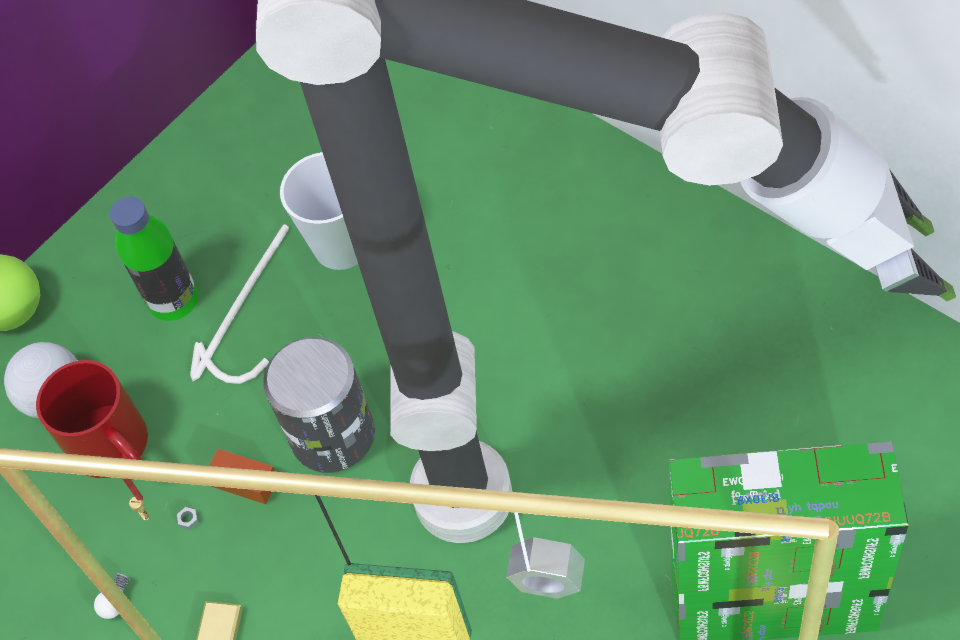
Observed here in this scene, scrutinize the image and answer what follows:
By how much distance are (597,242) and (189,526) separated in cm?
43.9

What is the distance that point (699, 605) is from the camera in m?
1.189

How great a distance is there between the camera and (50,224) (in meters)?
1.761

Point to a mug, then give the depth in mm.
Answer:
(85, 406), 1416 mm

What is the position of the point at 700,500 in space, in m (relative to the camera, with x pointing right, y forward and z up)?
(0.150, 1.101, -0.123)

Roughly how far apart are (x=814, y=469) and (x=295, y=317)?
0.540 meters

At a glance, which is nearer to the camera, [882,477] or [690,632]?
[882,477]

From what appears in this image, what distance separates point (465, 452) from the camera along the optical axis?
1232 millimetres

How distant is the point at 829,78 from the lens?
4.101ft

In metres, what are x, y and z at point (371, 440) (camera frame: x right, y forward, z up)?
(-0.092, 1.374, -0.102)

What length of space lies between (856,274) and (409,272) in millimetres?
553

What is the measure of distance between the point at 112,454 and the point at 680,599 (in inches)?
19.77

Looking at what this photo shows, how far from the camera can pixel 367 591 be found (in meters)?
0.958

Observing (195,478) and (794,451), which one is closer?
(195,478)

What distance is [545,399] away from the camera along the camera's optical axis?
1387mm

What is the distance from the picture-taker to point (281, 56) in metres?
0.810

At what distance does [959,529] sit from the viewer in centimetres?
128.6

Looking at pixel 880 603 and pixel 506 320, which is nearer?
pixel 880 603
